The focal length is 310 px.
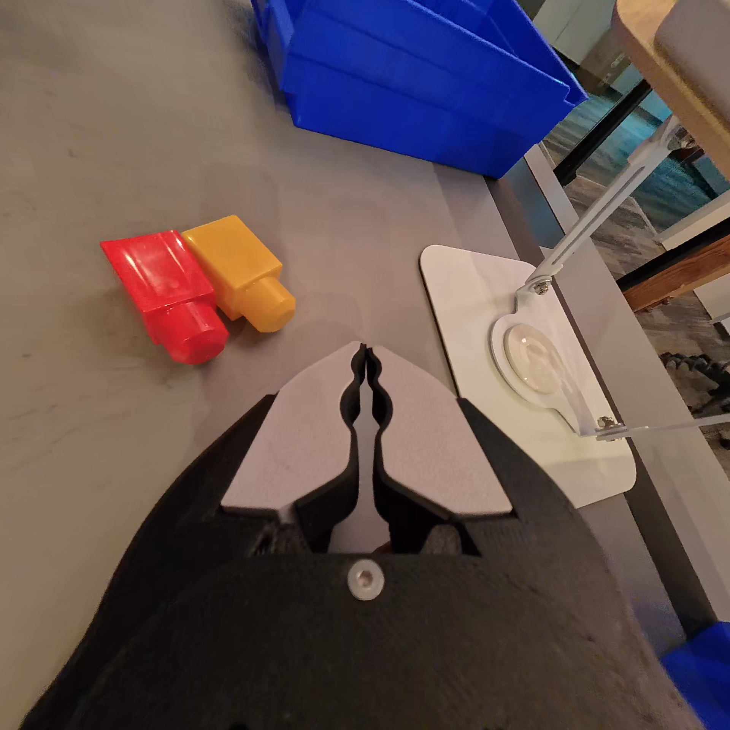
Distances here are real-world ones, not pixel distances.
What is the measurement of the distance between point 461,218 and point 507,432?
222 millimetres

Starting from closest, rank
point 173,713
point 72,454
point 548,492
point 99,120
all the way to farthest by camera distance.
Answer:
point 173,713 → point 548,492 → point 72,454 → point 99,120

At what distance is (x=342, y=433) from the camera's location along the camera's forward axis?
0.083 m

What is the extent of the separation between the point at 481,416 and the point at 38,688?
16.4 cm

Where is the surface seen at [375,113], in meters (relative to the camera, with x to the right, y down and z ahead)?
(0.009, -0.222, 0.271)

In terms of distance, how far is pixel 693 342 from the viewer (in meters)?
2.417

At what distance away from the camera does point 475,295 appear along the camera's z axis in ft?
0.881

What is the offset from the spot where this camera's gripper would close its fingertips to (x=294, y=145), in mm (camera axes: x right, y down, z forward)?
(-60, -176, 111)

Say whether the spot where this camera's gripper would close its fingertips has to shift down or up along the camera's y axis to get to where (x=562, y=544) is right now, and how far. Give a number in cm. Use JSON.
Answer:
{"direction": "down", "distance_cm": 4.2}

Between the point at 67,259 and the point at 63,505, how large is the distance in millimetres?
116

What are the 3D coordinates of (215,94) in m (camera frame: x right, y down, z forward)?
(-0.118, -0.214, 0.242)

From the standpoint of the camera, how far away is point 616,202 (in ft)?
0.669

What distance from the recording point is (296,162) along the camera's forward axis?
0.249 meters

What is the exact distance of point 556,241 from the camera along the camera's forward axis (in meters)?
0.384

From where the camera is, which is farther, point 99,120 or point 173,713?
point 99,120

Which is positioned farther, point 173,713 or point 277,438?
point 277,438

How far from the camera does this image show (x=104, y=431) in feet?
0.428

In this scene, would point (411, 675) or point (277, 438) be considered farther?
point (277, 438)

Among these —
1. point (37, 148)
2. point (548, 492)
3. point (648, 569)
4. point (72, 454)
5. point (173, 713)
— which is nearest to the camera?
point (173, 713)

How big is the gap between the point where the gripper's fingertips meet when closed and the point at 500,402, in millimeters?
134

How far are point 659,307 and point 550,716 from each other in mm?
3361

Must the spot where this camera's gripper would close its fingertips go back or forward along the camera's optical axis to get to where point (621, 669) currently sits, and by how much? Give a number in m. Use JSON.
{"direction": "back", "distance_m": 0.101}

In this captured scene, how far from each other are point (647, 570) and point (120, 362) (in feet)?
1.185

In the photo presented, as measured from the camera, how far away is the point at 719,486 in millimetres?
306

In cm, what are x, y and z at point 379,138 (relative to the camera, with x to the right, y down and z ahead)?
(1.4, -21.9, 29.6)

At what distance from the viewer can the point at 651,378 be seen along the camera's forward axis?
0.340 meters

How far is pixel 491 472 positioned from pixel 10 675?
161mm
